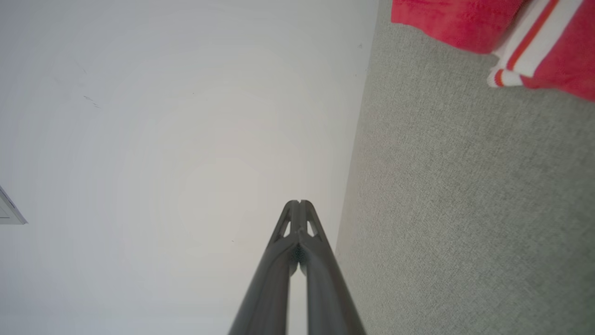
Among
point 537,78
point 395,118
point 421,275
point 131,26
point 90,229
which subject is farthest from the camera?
point 90,229

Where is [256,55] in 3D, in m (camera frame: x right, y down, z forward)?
(-0.097, -0.273, 0.561)

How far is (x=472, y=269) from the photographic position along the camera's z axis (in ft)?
0.478

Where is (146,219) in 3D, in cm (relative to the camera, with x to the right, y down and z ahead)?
(-46.6, 16.3, 71.0)

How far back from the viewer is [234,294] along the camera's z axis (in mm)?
889

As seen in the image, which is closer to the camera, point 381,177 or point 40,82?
point 381,177

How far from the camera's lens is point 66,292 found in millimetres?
789

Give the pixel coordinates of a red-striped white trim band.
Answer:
[530, 41]

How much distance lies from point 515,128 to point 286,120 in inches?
19.99

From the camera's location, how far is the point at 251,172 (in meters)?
0.634

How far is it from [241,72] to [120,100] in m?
0.307

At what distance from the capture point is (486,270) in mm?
136

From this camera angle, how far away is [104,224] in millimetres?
703

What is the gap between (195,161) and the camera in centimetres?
63.2

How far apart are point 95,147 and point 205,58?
0.385m

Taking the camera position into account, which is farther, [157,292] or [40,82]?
[157,292]

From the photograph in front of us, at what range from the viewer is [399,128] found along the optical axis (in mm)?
237

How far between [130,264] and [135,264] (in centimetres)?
1.8
